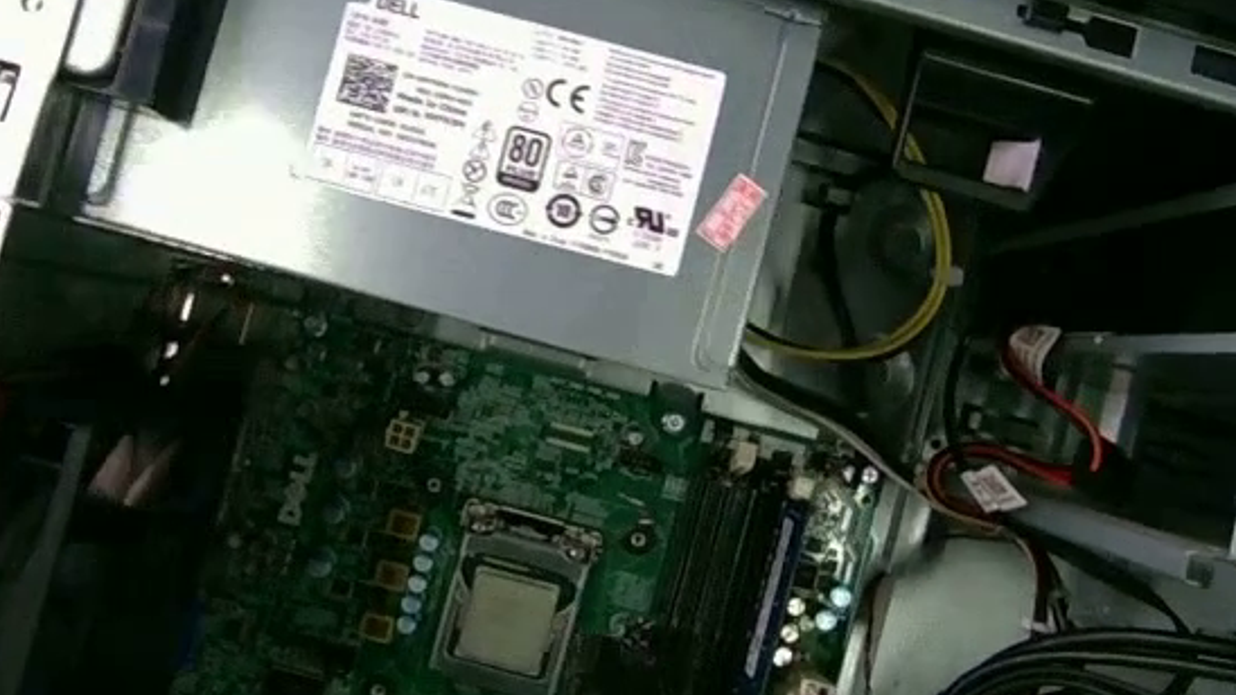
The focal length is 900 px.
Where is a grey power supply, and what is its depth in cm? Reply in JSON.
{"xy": [524, 143], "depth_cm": 17.4}
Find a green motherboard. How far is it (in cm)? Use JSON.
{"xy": [332, 535], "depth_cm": 30.7}
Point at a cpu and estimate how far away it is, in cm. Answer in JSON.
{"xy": [506, 623], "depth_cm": 30.2}
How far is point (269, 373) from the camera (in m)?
0.31
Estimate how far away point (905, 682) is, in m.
0.32
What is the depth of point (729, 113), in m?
0.17
